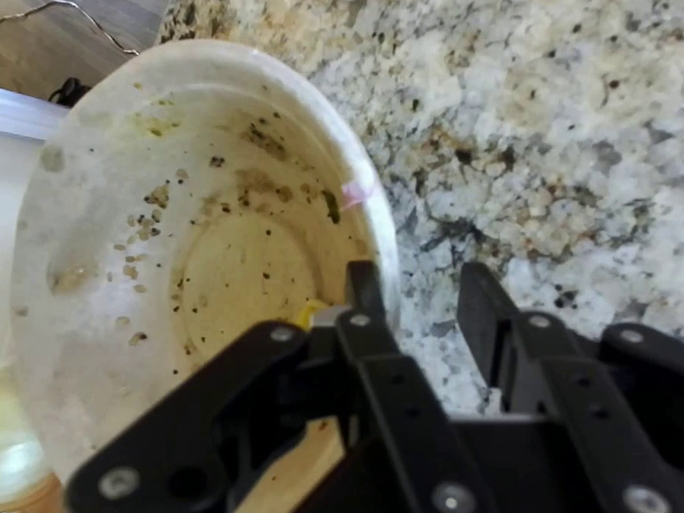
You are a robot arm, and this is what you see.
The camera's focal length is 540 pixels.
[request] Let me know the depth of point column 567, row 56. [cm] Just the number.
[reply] 19.2
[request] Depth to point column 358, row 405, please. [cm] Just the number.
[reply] 10.5
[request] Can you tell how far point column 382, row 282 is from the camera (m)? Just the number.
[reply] 0.163
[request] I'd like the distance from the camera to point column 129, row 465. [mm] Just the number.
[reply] 81
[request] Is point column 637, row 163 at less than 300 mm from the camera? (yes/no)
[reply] Yes.
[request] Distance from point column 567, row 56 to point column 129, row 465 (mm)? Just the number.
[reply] 187
